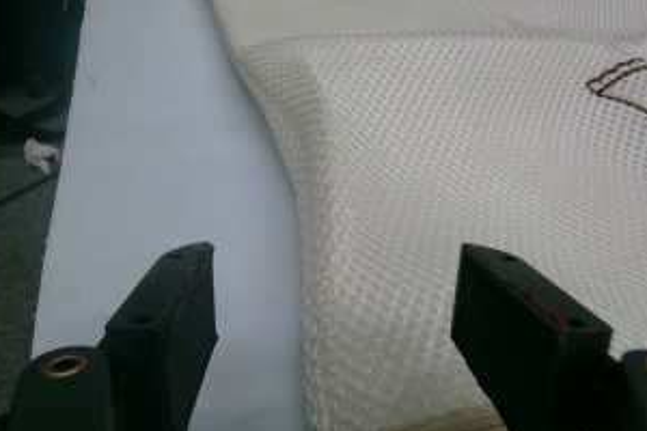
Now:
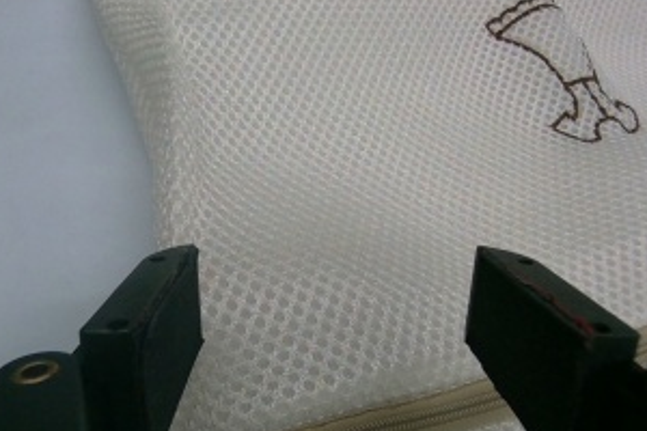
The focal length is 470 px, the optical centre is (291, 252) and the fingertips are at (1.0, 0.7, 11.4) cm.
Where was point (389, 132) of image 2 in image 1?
[505, 170]
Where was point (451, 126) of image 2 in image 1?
[562, 168]
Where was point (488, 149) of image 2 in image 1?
[601, 189]
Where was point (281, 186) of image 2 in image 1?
[413, 206]
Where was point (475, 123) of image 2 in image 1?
[584, 167]
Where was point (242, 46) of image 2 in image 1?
[372, 90]
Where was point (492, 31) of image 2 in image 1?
[593, 89]
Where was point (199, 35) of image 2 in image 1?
[336, 81]
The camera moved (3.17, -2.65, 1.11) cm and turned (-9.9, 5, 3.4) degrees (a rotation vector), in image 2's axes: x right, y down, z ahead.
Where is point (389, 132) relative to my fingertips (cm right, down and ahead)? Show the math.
Same point in image 1: (505, 170)
Lens distortion: small
With the camera's turn undone = (505, 170) rotated by (9.9, -5, -3.4) degrees = (458, 76)
Parallax in x = 458 - 389 = 69 px
Pixels from centre = 458 - 291 = 167 px
Depth = (focal length * move right - pixels from centre * move ahead) / parallax = (470 * 3.17 - 167 * 1.11) / 69 = (1489.9 - 185.37) / 69 = 1304.53 / 69 = 18.9 cm
Right of the camera = (x - centre x) * depth / focal length = (389 - 291) * 18.9 / 470 = 3.9 cm
Down from the camera = (y - centre y) * depth / focal length = (132 - 252) * 18.9 / 470 = -4.8 cm
Offset = (right, down, depth) - fingertips = (3.9, -4.8, 18.9) - (1.0, 0.7, 11.4) = (2.9, -5.5, 7.5) cm
Is that point where the fingertips would close? no
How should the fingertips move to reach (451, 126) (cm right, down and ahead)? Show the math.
Same point in image 1: (562, 168)
Lens distortion: small
With the camera's turn undone = (562, 168) rotated by (9.9, -5, -3.4) degrees = (514, 71)
Parallax in x = 514 - 451 = 63 px
Pixels from centre = 514 - 291 = 223 px
Depth = (focal length * move right - pixels from centre * move ahead) / parallax = (470 * 3.17 - 223 * 1.11) / 63 = (1489.9 - 247.53) / 63 = 1242.37 / 63 = 19.7 cm
Right of the camera = (x - centre x) * depth / focal length = (451 - 291) * 19.7 / 470 = 6.7 cm
Down from the camera = (y - centre y) * depth / focal length = (126 - 252) * 19.7 / 470 = -5.3 cm
Offset = (right, down, depth) - fingertips = (6.7, -5.3, 19.7) - (1.0, 0.7, 11.4) = (5.7, -6.0, 8.3) cm
Is that point where the fingertips would close? no
